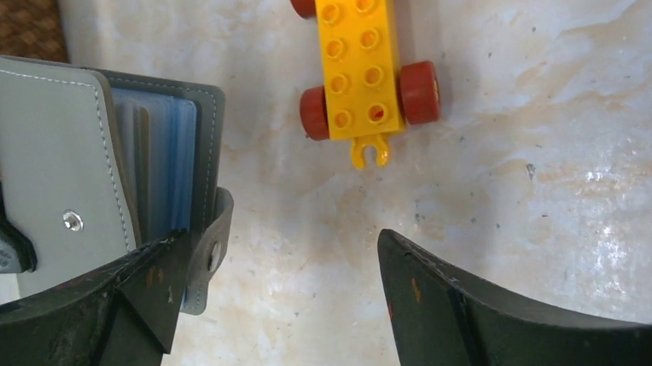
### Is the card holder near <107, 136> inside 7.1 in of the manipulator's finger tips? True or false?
true

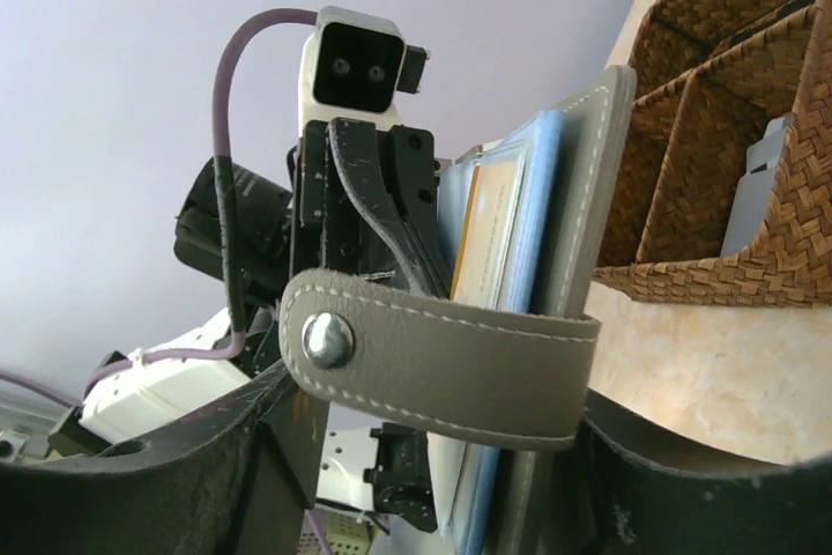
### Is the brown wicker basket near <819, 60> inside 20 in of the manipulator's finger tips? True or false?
true

